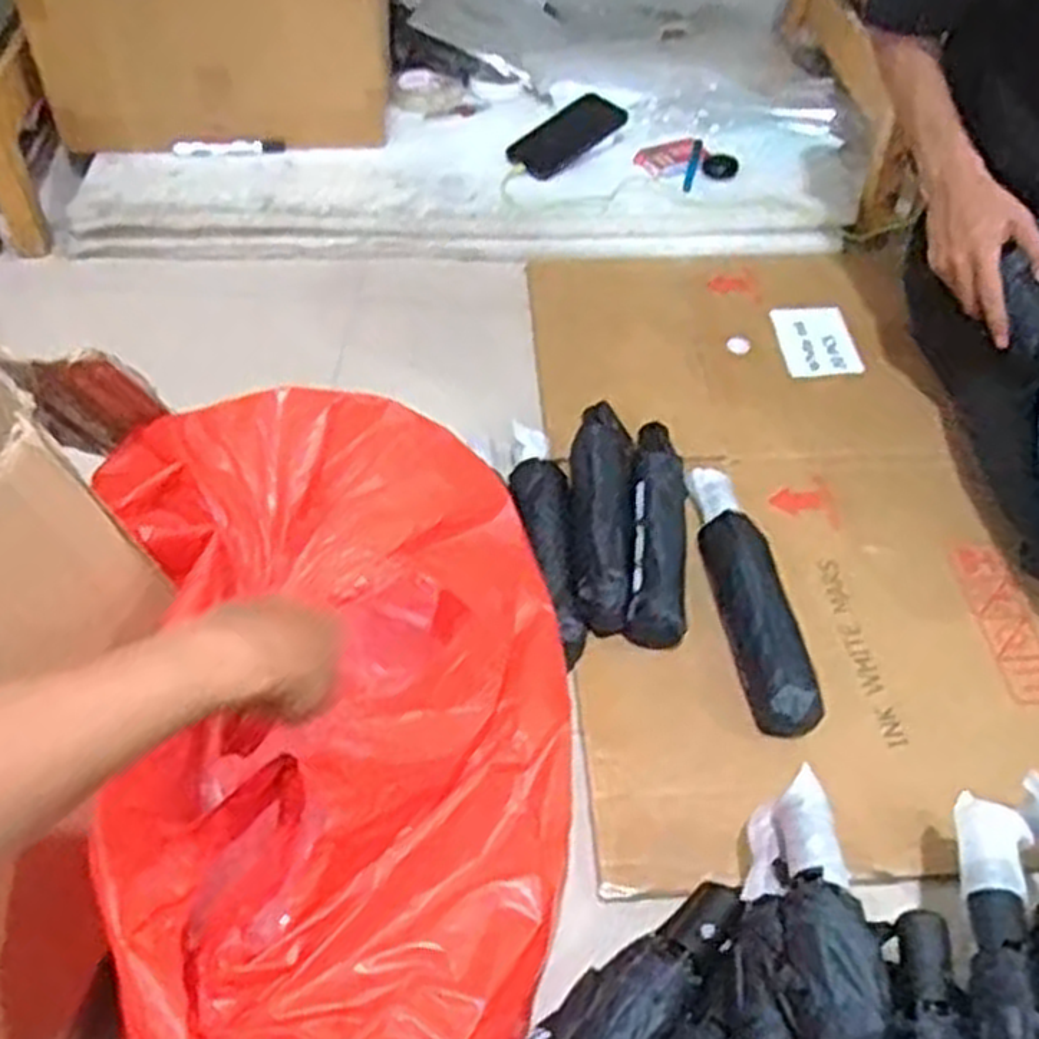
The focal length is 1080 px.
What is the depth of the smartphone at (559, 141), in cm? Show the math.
Edges: (522, 168), (614, 103)
Real span parallel to the image plane: about 15.2 cm
Apparent span = sqrt((614 - 522)^2 + (168 - 103)^2) = 113 px
Depth = focal length * real span / apparent span = 1080 * 15.2 / 113 = 145.3 cm
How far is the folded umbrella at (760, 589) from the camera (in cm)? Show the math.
Edges: (708, 468), (797, 737)
Real span parallel to the image plane: about 26.2 cm
Apparent span = sqrt((797 - 708)^2 + (737 - 468)^2) = 283 px
Depth = focal length * real span / apparent span = 1080 * 26.2 / 283 = 100.0 cm
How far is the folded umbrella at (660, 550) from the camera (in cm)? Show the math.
Edges: (657, 421), (654, 650)
Real span parallel to the image plane: about 22.3 cm
Apparent span = sqrt((657 - 654)^2 + (650 - 421)^2) = 229 px
Depth = focal length * real span / apparent span = 1080 * 22.3 / 229 = 105.2 cm
